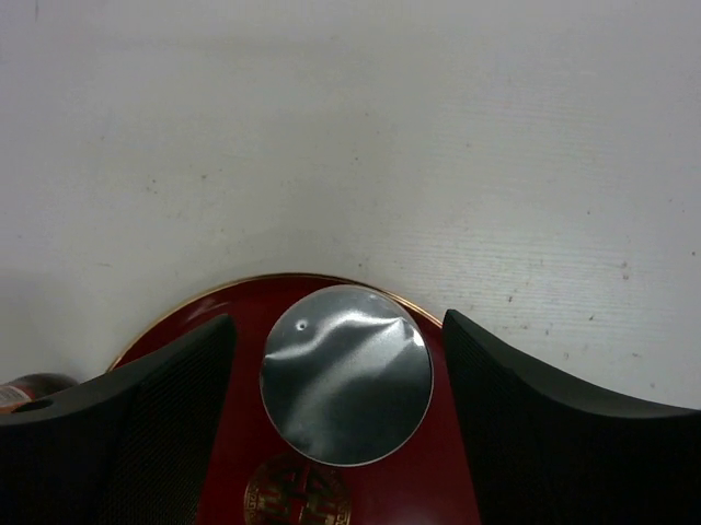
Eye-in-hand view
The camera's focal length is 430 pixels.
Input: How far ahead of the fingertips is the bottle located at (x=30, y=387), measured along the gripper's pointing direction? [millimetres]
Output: 35mm
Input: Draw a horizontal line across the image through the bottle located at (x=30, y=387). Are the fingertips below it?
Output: no
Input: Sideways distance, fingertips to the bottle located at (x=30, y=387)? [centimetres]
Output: 20.0cm to the left
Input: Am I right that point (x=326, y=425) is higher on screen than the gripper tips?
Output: no
